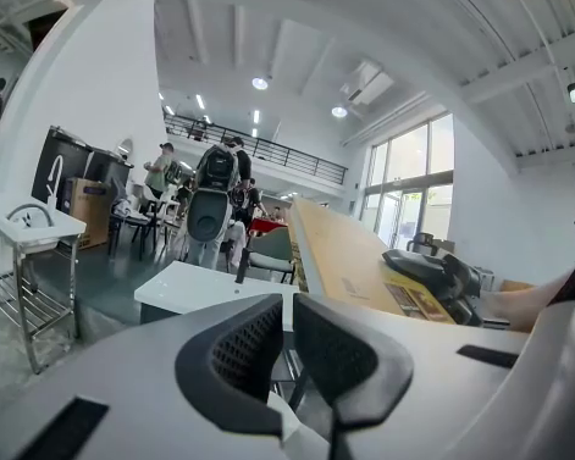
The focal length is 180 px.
Seen from the camera, pixel (x=171, y=76) lies further off than pixel (x=283, y=55) by about 0.8 meters.
The Euclidean distance from pixel (x=132, y=278) to pixel (x=283, y=372) measures 1.5 meters.
Pixel (x=402, y=153) sits 4.8 meters from the camera.
The distance from the camera to pixel (x=132, y=278) comes out to 1.4 meters.
In camera coordinates, pixel (x=283, y=372) has a depth of 0.8 meters.
The camera sees pixel (x=315, y=145) at a depth of 6.5 meters.
